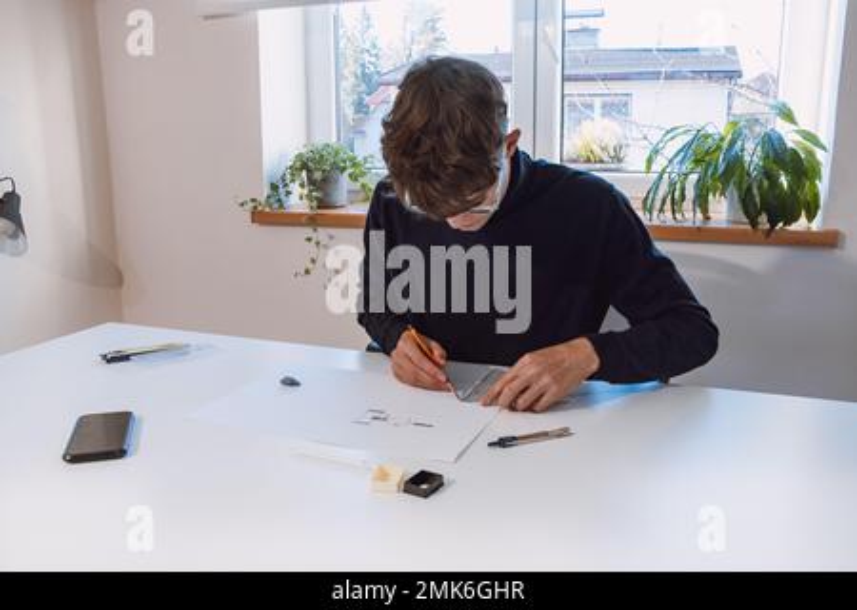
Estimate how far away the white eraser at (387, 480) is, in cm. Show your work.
Edges: (371, 477), (404, 477)
Physical size across the view: about 3.6 cm
Size in pixels = 404 - 371 = 33 px
Focal length: about 800 px
Depth = focal length * physical size / size in pixels = 800 * 3.6 / 33 = 87.3 cm
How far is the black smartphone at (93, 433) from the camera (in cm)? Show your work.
Edges: (64, 461), (132, 413)
Physical size across the view: about 10.5 cm
Size in pixels = sqrt((132 - 64)^2 + (461 - 413)^2) = 83 px
Depth = focal length * physical size / size in pixels = 800 * 10.5 / 83 = 101.2 cm
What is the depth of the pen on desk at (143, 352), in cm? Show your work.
Edges: (100, 359), (189, 345)
Physical size across the view: about 15.6 cm
Size in pixels = sqrt((189 - 100)^2 + (359 - 345)^2) = 90 px
Depth = focal length * physical size / size in pixels = 800 * 15.6 / 90 = 138.7 cm
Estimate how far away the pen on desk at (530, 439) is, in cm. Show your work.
Edges: (487, 444), (572, 431)
Physical size across the view: about 10.9 cm
Size in pixels = sqrt((572 - 487)^2 + (444 - 431)^2) = 86 px
Depth = focal length * physical size / size in pixels = 800 * 10.9 / 86 = 101.4 cm
